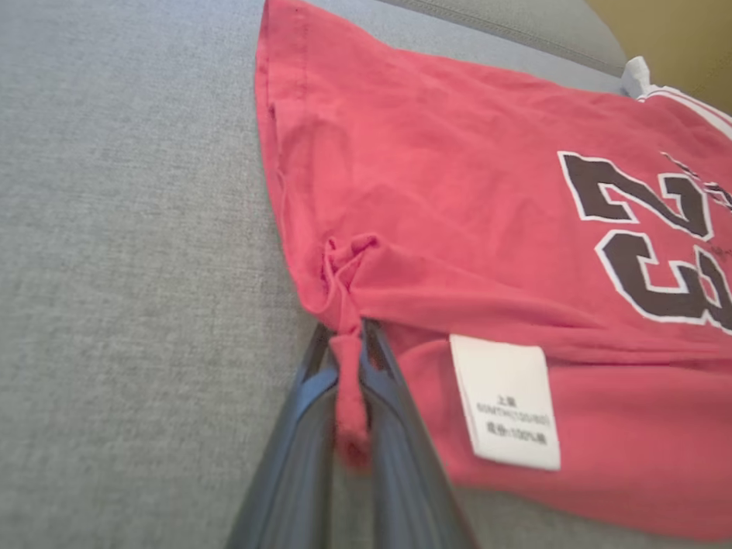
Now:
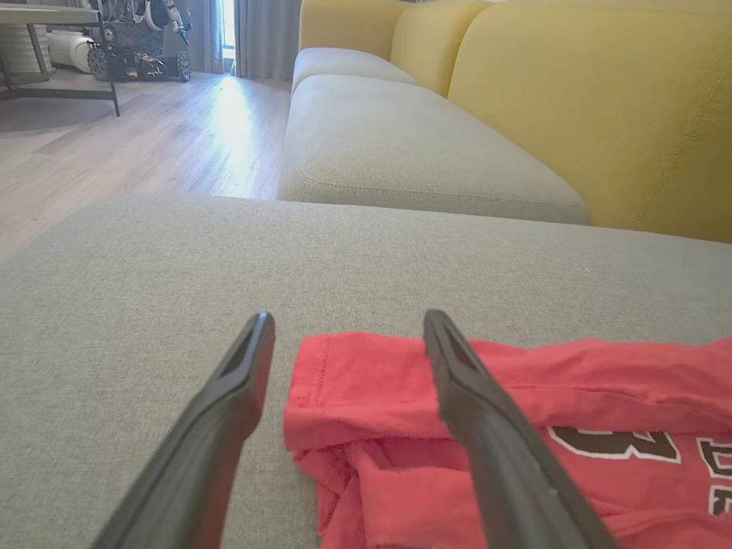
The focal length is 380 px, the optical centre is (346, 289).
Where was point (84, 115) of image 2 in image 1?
out of view
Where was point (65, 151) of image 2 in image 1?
out of view
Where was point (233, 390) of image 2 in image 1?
on the gripper
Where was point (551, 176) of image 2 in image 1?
[603, 26]
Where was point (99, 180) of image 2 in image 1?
out of view
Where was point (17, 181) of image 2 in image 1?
out of view
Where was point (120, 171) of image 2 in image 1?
out of view
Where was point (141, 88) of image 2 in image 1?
out of view
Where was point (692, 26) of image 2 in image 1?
out of view
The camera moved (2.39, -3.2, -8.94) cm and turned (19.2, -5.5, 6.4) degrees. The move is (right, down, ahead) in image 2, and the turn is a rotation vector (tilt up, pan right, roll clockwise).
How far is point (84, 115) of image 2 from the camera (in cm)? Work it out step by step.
Match in image 1: out of view, so can't triangulate
Depth by eye ≈ 187.3 cm
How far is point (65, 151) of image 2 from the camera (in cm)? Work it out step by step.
Match in image 1: out of view, so can't triangulate
Depth by eye ≈ 147.6 cm
